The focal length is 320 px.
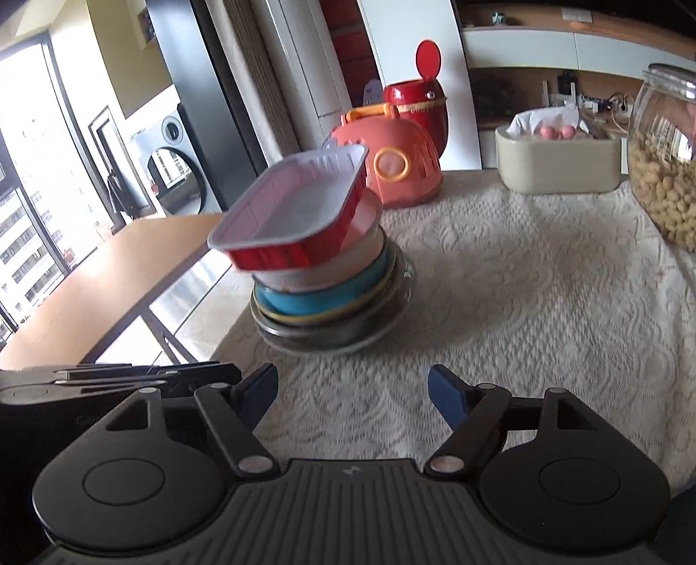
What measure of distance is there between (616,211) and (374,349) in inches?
17.79

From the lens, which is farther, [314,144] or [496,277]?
[314,144]

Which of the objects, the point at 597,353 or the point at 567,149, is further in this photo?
the point at 567,149

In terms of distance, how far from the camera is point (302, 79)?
137.3cm

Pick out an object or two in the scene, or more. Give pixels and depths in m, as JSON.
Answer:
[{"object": "orange carrier", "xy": [390, 161], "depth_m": 0.487}, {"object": "red container", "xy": [418, 105], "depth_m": 1.110}, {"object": "tray", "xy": [288, 218], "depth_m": 0.309}]

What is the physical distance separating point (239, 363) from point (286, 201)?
0.196 meters

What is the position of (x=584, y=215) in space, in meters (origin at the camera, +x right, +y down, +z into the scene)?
(0.362, -0.121, 0.398)

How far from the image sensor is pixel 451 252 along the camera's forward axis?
0.420 metres

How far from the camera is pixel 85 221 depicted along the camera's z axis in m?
2.073

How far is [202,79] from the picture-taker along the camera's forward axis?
124.0 centimetres

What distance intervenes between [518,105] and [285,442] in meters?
1.924

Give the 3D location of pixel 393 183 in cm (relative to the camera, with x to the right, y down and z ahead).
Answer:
(6.9, -18.0, 50.7)

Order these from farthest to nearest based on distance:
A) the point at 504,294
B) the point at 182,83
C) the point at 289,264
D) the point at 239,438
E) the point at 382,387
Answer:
1. the point at 182,83
2. the point at 504,294
3. the point at 382,387
4. the point at 289,264
5. the point at 239,438

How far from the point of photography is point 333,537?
3.9 centimetres

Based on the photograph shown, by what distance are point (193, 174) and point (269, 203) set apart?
166.8cm

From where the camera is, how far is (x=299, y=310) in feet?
0.939

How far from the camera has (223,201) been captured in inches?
69.42

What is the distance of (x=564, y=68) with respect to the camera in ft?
3.311
